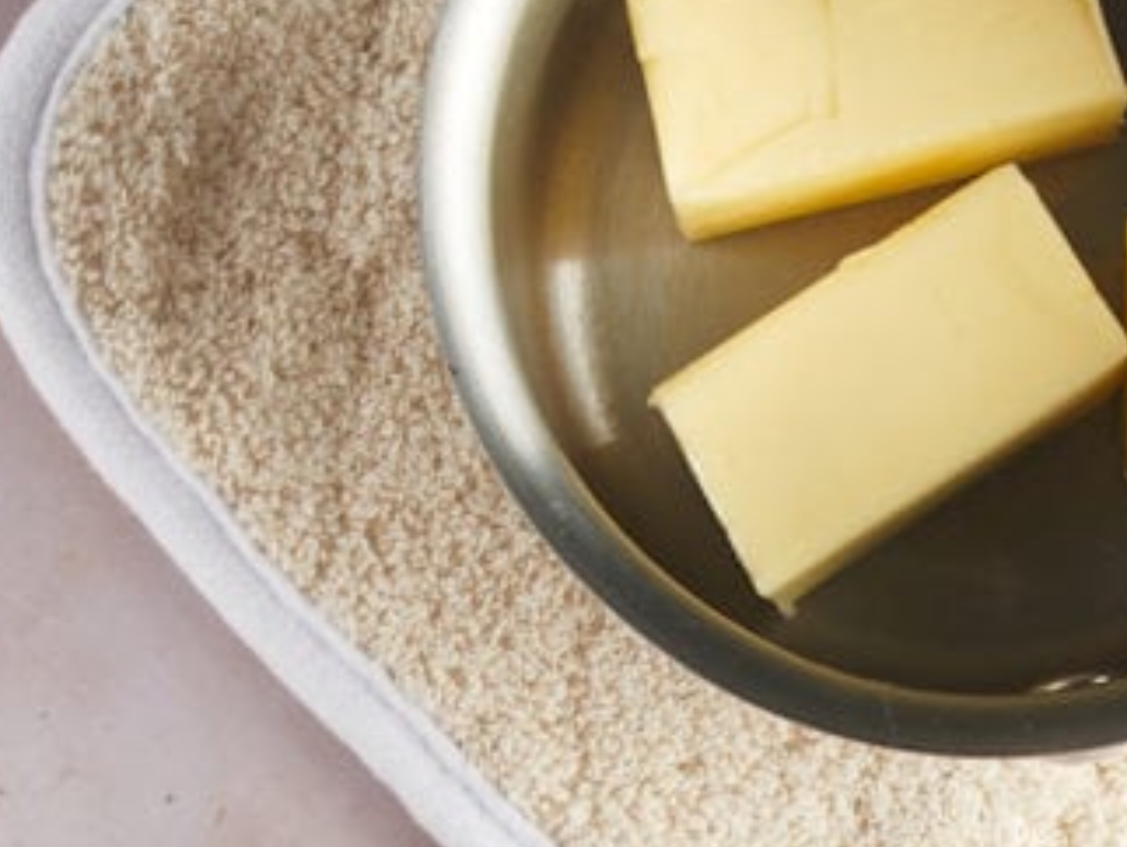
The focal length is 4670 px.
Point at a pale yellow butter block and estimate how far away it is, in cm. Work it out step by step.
Location: (876, 57)
Edge pixels: (656, 113), (1097, 1)
Apparent size = sqrt((1097 - 656)**2 + (113 - 1)**2) = 455 px
Real size ~ 6.4 cm
Distance = focal length * real size / apparent size = 4670 * 6.4 / 455 = 65.7 cm
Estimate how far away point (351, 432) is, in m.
0.718
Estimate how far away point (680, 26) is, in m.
0.649
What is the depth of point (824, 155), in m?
0.656
